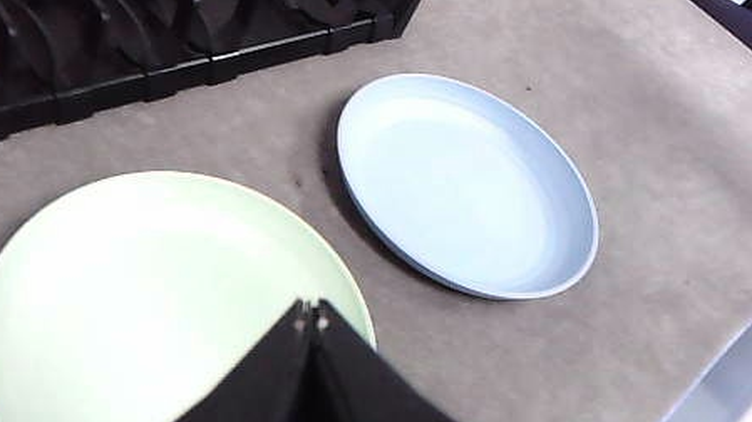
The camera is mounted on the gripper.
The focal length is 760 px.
<question>How far left or right should I steer the arm to line up with the light blue plate at pixel (463,186)? Answer in inches. Use a full sentence.</question>
<answer>Laterally, the light blue plate at pixel (463,186) lies away from the gripper tips by 4.4 in right.</answer>
<question>Where along the depth axis is the pale green plate at pixel (136,288), counting from the camera? Answer in inches. Use a full sentence.</question>
<answer>The depth at the pale green plate at pixel (136,288) is 16.1 in.</answer>
<question>Moving forward 8 in along where it's aimed, does the hand stay short of the light blue plate at pixel (463,186)?</question>
<answer>Yes</answer>
<question>What's the sideways correction so the jaws line up with the pale green plate at pixel (136,288)? Answer in inches. Use a full sentence.</question>
<answer>To be in line with the pale green plate at pixel (136,288), the fingertips should slide 3.7 in left.</answer>
